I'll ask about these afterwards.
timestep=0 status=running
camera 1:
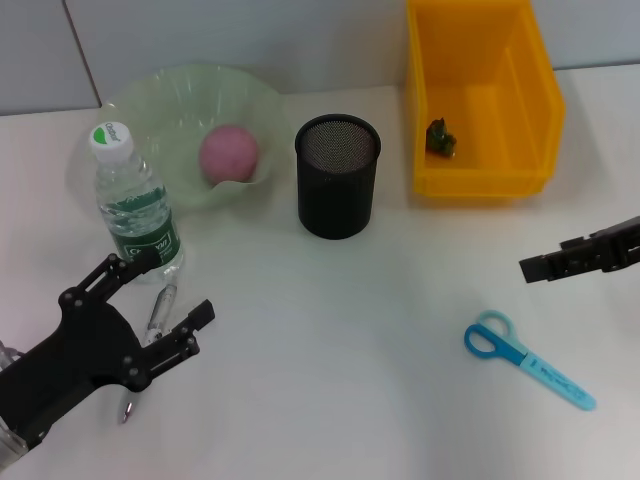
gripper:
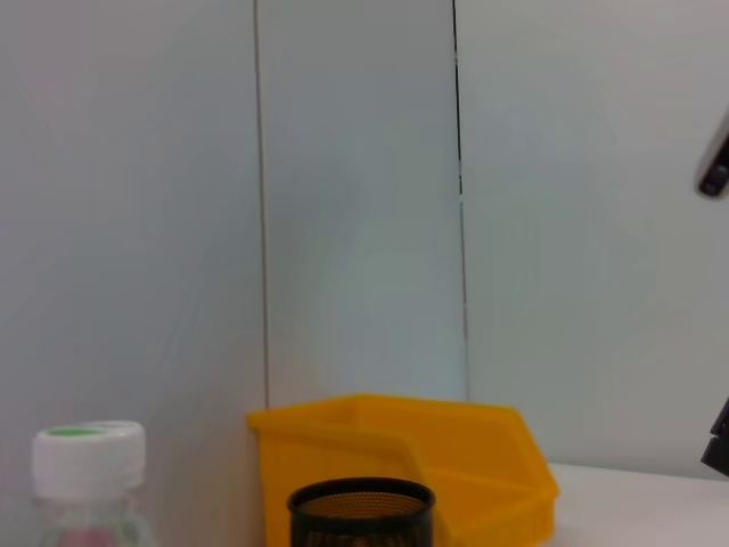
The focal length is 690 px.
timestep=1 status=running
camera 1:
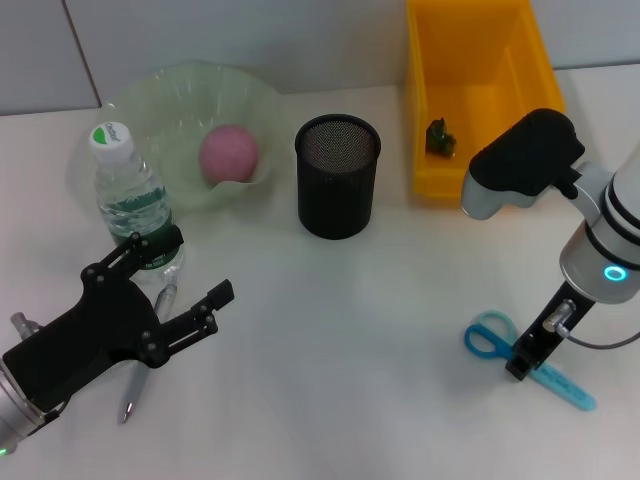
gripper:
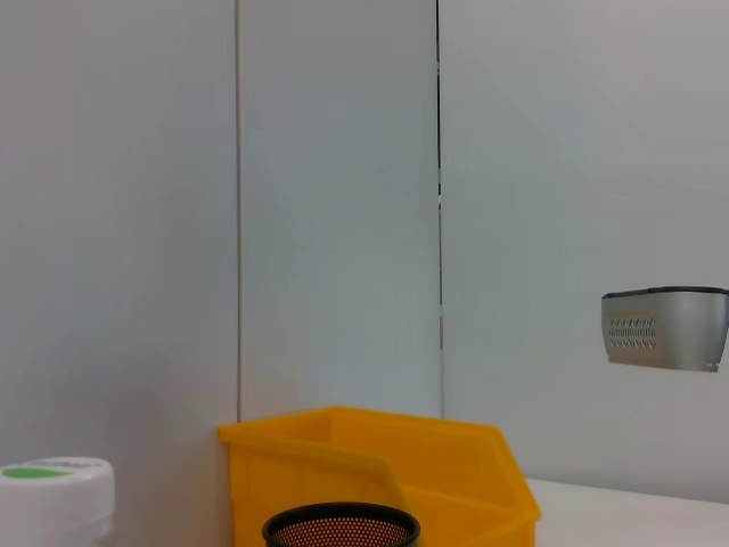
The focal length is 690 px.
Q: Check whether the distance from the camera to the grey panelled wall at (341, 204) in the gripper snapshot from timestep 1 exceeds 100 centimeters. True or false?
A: false
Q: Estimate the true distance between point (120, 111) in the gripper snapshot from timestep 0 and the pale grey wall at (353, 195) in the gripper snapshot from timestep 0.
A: 29.3 centimeters
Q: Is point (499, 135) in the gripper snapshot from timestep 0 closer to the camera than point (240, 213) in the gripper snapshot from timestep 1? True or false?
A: false
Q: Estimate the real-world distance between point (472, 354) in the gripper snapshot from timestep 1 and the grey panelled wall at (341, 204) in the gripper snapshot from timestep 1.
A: 31.0 centimeters
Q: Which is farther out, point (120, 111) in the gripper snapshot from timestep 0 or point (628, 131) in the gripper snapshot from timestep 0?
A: point (628, 131) in the gripper snapshot from timestep 0
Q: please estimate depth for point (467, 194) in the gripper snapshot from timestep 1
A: 92.6 centimeters
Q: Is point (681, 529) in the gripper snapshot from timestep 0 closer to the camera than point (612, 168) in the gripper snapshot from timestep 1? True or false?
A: true
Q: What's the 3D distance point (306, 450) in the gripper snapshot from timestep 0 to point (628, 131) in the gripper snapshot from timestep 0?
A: 56.9 centimeters
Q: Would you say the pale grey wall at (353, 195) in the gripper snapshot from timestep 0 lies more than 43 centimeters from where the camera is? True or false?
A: true
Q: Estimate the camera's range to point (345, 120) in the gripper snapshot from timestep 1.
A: 74.6 centimeters
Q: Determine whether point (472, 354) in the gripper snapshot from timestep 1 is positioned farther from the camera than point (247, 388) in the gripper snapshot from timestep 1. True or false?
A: true
